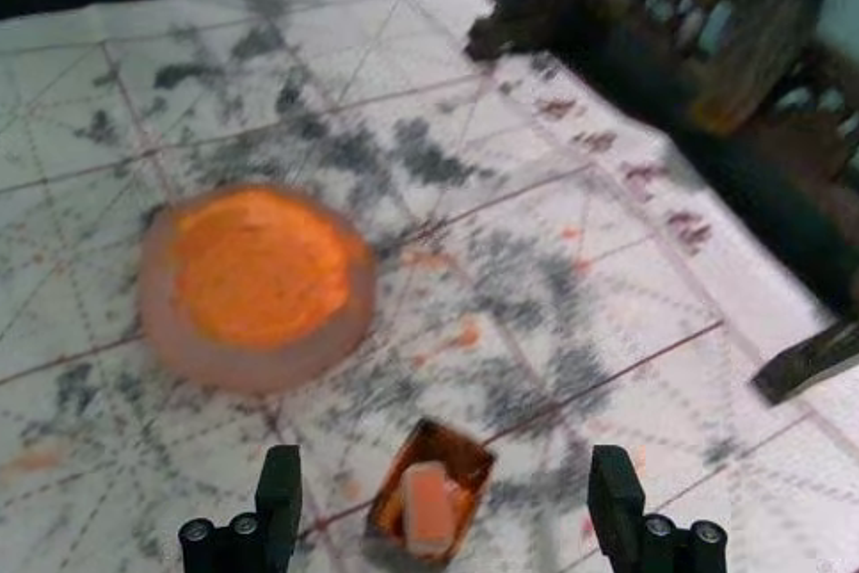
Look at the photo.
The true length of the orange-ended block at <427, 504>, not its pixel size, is 0.022 m.
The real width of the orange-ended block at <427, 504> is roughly 0.012 m.
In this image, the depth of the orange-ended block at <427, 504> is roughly 0.178 m.
